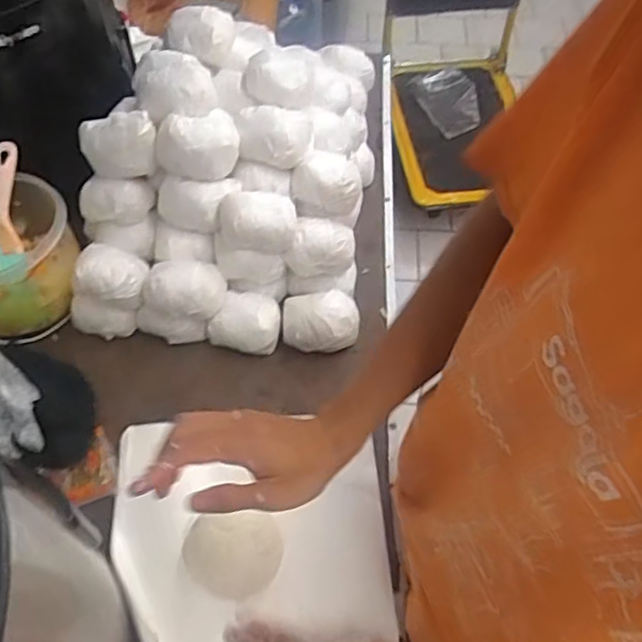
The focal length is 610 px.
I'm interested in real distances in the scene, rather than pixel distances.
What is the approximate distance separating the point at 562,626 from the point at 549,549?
0.135 feet

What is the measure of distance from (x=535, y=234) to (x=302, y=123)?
19.33 inches

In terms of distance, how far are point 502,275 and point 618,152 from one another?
0.123 metres

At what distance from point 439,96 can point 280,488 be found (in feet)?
6.535

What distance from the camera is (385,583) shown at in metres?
0.625

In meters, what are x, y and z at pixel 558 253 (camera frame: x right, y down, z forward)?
(0.124, -0.035, 0.320)

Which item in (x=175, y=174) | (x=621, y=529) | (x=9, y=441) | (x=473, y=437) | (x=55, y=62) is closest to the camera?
(x=621, y=529)

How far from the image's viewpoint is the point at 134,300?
0.751m

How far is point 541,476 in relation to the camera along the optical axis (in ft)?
1.097

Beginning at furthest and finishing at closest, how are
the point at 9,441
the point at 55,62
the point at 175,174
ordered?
the point at 55,62, the point at 175,174, the point at 9,441

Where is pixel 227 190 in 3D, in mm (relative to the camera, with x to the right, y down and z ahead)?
(-113, -157, 742)

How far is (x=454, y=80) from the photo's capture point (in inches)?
86.37

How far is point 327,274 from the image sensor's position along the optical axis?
780 mm

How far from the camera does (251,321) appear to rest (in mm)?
741

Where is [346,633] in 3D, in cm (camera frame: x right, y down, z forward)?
(2.5, 30.1, 59.3)

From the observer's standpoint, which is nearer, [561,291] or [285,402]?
[561,291]

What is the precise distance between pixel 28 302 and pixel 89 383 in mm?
126

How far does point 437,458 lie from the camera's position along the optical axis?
0.480 meters

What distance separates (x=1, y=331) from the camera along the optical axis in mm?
778

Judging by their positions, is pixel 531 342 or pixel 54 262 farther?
pixel 54 262

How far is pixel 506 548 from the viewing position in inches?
14.89

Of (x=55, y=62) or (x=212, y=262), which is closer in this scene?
(x=212, y=262)

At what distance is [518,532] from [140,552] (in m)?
0.418
